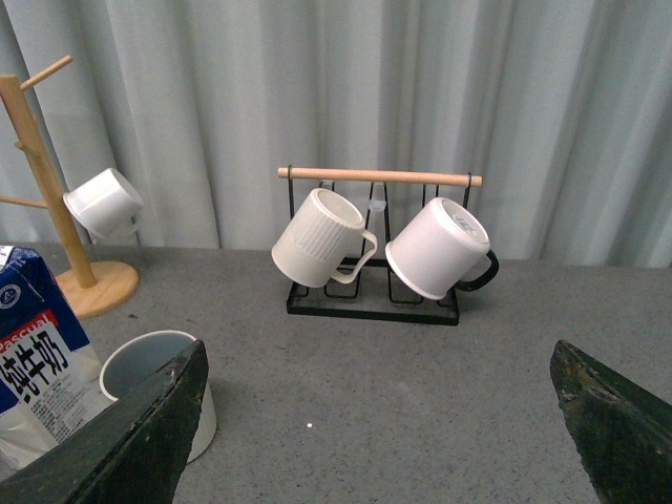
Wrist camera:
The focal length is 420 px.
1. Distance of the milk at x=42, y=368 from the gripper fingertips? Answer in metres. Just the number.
0.295
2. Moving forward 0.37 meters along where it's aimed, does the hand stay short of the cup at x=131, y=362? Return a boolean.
false
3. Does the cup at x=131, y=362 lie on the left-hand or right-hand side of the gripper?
left
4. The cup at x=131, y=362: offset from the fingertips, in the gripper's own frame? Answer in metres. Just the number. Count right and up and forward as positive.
(-0.189, -0.194, 0.194)
